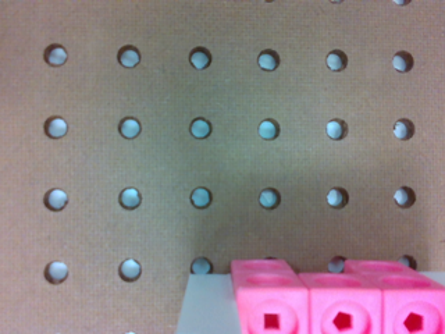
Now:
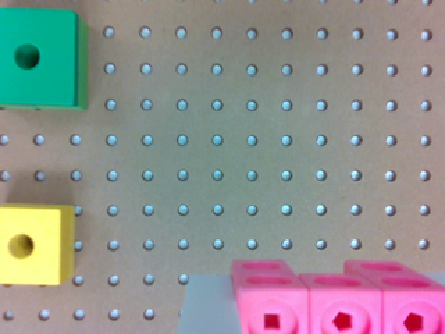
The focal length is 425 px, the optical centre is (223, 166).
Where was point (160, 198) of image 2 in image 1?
[83, 246]
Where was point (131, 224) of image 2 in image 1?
[21, 302]
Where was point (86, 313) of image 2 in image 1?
out of view
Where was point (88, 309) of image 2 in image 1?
out of view
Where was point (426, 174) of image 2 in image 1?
out of view
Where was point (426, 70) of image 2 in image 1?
out of view
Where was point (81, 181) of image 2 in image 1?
out of view
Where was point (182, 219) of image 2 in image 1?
[129, 288]
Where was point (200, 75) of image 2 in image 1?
out of view
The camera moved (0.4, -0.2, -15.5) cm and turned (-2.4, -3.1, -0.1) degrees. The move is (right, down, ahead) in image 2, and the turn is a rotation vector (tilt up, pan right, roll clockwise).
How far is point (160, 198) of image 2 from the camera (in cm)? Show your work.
In image 1: (83, 246)
Lens distortion: small
With the camera's turn undone = (83, 246) rotated by (2.4, 3.1, 0.1) degrees = (109, 226)
Disparity in x = 109 - 160 = -51 px
Pixels from centre = 109 - 223 = -114 px
Depth = (focal length * move right - pixels from centre * move ahead) / disparity = (425 * 0.4 - (-114) * (-15.5)) / (-51) = (170 - 1767) / (-51) = -1597 / (-51) = 31.3 cm
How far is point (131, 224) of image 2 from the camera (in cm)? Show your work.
In image 1: (21, 302)
Lens distortion: small
With the camera's turn undone = (21, 302) rotated by (2.4, 3.1, 0.1) degrees = (51, 279)
Disparity in x = 51 - 131 = -80 px
Pixels from centre = 51 - 223 = -172 px
Depth = (focal length * move right - pixels from centre * move ahead) / disparity = (425 * 0.4 - (-172) * (-15.5)) / (-80) = (170 - 2666) / (-80) = -2496 / (-80) = 31.2 cm
